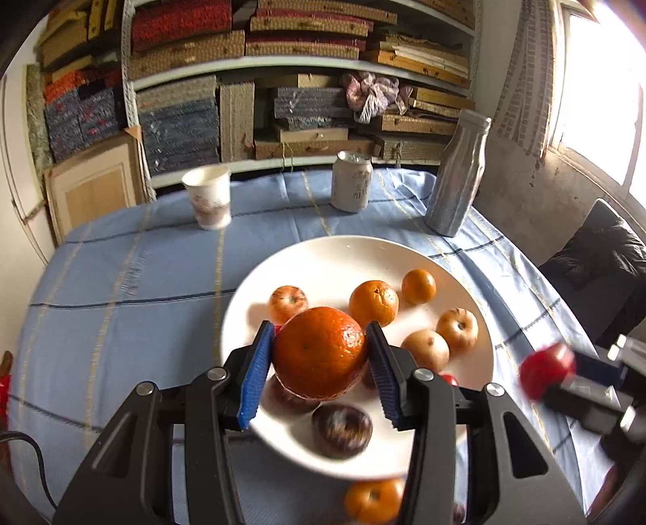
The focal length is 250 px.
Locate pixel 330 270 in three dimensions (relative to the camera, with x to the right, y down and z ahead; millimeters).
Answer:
(13, 5, 287)

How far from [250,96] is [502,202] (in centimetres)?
154.6

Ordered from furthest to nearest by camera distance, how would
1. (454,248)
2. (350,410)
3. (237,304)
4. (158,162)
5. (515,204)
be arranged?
(515,204) → (158,162) → (454,248) → (237,304) → (350,410)

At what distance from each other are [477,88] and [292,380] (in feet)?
6.006

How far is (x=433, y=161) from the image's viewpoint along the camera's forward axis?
1.298m

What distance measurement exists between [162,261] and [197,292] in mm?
92

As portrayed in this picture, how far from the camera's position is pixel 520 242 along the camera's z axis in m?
1.142

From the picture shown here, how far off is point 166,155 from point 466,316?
1303 millimetres

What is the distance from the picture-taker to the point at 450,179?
332mm

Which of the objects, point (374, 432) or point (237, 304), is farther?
point (237, 304)

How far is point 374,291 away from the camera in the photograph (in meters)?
0.222

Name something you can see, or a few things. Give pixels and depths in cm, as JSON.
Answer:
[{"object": "bottle", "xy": [457, 177], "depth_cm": 32.3}, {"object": "plate", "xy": [323, 258], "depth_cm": 28.8}, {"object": "cup", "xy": [207, 197], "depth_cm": 31.8}]

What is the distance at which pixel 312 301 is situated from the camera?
26.0cm

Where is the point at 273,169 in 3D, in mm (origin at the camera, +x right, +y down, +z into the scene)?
(-238, -500, 1200)

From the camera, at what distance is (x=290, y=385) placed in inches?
3.94

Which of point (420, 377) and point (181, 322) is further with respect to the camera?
point (181, 322)

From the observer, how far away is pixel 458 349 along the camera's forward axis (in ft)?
0.655

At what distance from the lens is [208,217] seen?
0.342 metres
